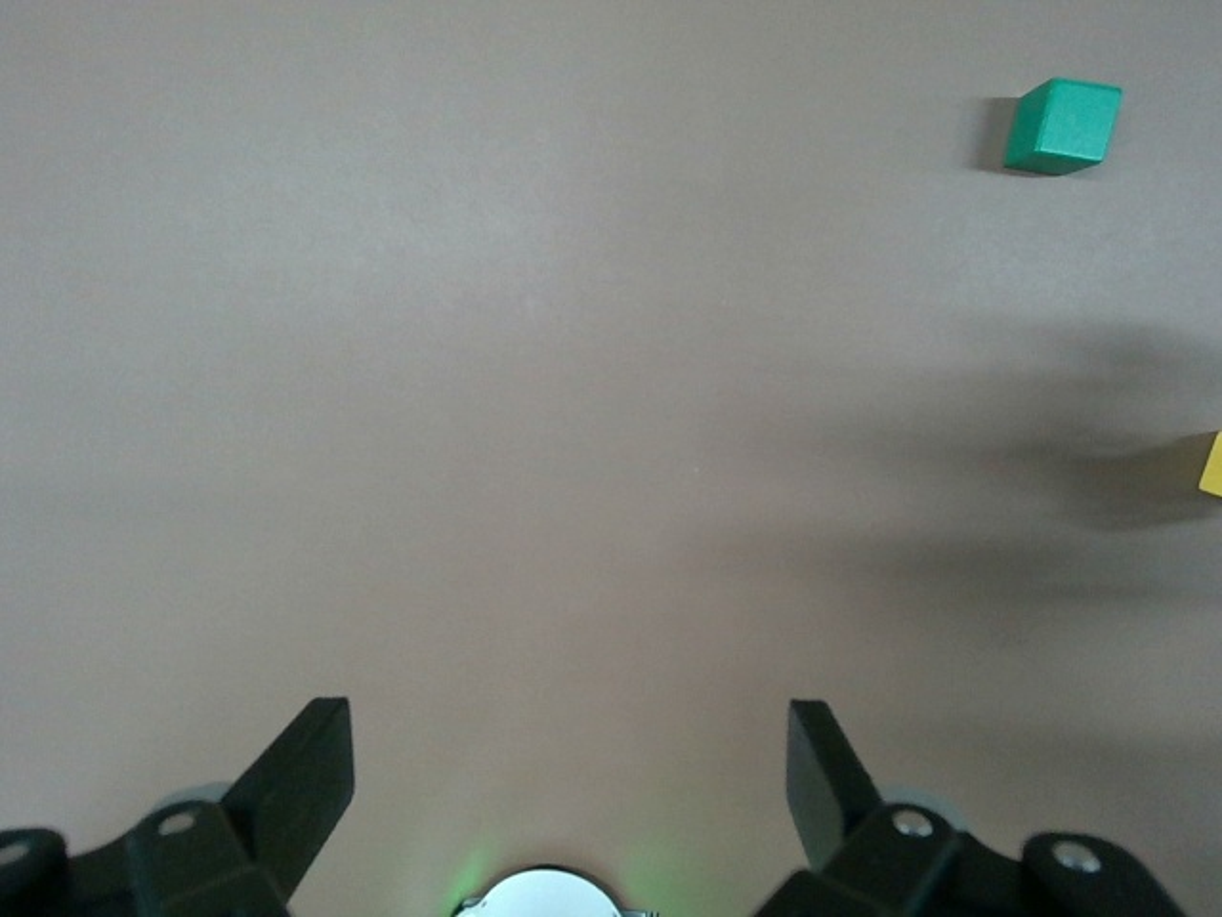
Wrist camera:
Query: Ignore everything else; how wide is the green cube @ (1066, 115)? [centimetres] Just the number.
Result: 6.5
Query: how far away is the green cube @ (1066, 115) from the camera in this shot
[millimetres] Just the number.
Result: 511
